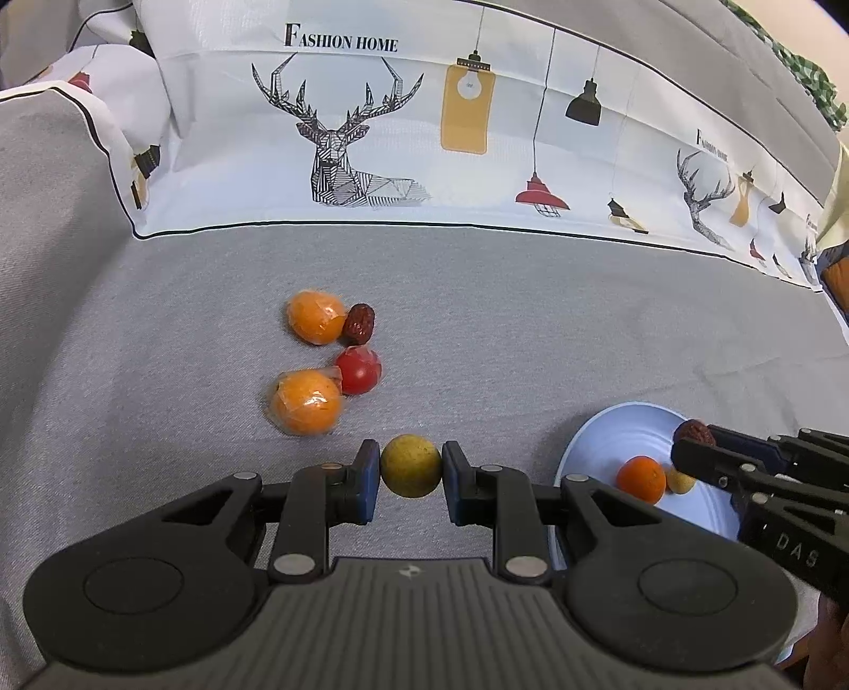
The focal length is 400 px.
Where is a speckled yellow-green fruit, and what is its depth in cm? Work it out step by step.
Position in the image: (411, 460)
Edge pixels: (410, 434), (410, 498)
Size in pixels = 498 − 434 = 64 px
Physical size ≈ 2.4 cm
Depth = focal length × physical size ÷ size in pixels = 400 × 2.4 ÷ 64 = 15.0 cm
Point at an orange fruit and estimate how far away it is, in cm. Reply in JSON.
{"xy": [641, 477], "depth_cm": 22.6}
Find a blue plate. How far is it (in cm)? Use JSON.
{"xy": [626, 430], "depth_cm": 26.5}
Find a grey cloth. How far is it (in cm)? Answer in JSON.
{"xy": [139, 355], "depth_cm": 23.1}
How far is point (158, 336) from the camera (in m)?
0.24
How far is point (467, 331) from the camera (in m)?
0.30
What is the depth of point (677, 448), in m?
0.16
